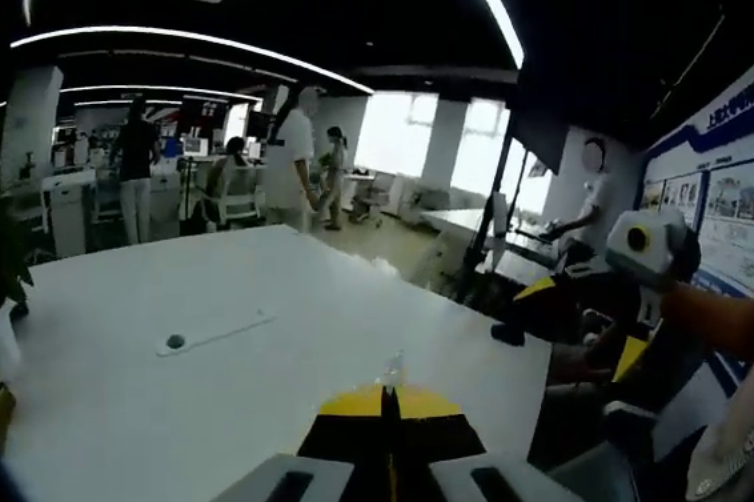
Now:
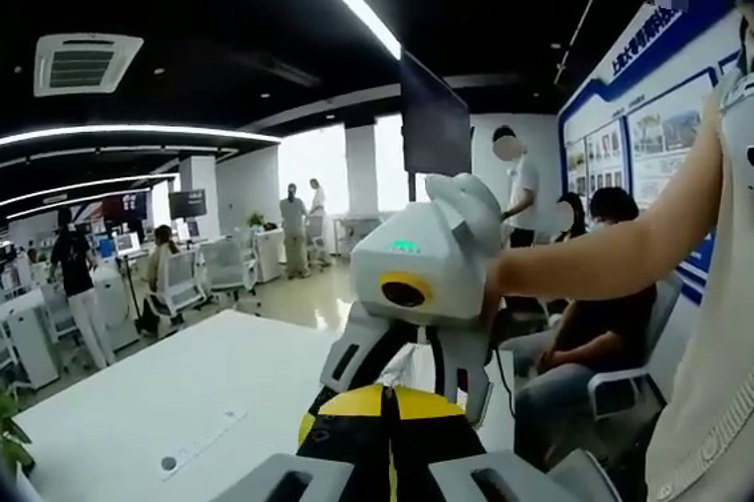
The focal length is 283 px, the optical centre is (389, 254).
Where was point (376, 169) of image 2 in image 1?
[458, 147]
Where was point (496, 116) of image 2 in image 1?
[588, 130]
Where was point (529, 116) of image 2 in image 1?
[616, 142]
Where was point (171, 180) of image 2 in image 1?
[253, 103]
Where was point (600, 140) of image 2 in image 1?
[679, 187]
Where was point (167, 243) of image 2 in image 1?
[234, 155]
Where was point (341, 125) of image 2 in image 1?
[436, 95]
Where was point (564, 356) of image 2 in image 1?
[589, 373]
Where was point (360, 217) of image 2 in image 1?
[429, 187]
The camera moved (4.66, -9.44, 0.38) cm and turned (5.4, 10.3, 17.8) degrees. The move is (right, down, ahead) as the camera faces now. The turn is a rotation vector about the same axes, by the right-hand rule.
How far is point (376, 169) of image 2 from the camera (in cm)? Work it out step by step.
Same point in image 1: (458, 147)
Lens distortion: too large to triangulate
Estimated depth: about 501.6 cm
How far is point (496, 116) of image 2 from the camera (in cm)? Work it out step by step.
Same point in image 1: (588, 130)
Lens distortion: too large to triangulate
Estimated depth: about 407.4 cm
